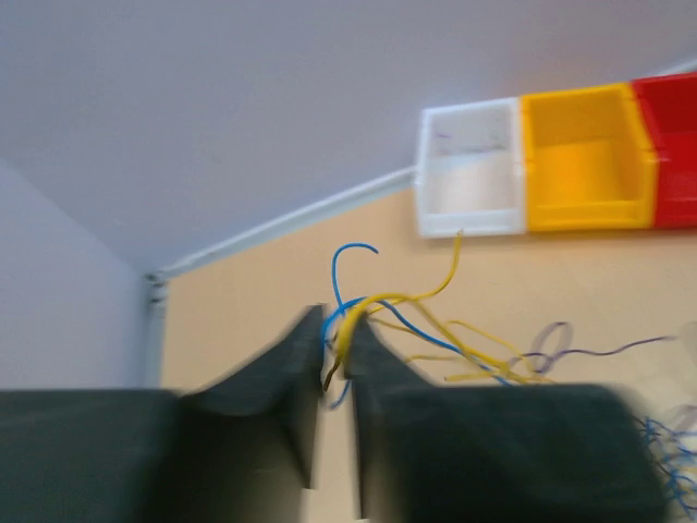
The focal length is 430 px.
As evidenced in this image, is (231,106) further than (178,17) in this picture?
Yes

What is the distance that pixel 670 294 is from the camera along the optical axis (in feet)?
1.368

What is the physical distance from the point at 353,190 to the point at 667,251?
395 mm

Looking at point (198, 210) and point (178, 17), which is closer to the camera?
point (178, 17)

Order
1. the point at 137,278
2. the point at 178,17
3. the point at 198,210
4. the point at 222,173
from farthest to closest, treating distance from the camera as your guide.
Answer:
1. the point at 137,278
2. the point at 198,210
3. the point at 222,173
4. the point at 178,17

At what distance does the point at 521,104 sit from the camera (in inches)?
20.54

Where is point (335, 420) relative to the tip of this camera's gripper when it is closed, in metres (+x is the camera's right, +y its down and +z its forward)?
(-0.011, 0.142, 0.293)

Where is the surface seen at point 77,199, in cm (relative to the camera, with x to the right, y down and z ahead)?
(-36.0, -8.9, 55.5)

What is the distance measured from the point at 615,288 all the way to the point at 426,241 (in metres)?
0.215

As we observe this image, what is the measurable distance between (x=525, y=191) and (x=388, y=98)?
21.1 cm

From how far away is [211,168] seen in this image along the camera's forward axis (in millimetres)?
565

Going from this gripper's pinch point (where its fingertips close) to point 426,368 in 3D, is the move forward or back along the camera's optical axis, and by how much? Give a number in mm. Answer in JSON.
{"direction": "back", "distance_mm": 31}

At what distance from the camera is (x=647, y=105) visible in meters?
0.463

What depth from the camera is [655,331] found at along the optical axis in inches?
15.80

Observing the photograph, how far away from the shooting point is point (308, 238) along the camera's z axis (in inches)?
23.94

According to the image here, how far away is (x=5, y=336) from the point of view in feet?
1.368

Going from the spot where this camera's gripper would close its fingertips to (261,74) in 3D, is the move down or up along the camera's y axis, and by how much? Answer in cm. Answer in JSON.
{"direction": "up", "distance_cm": 23.7}

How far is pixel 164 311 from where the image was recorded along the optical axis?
60.8 centimetres

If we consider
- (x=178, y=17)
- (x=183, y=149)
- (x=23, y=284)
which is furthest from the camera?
(x=183, y=149)

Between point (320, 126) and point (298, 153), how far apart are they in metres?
0.048

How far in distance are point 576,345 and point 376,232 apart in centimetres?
27.7

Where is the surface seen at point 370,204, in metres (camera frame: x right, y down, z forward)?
(0.027, -0.090, 0.610)

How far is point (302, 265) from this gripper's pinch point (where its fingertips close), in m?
0.436

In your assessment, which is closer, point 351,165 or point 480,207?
point 480,207

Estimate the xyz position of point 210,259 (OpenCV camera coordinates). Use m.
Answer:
(-0.215, -0.012, 0.650)

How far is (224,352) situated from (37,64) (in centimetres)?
48.8

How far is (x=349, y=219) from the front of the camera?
60.6 centimetres
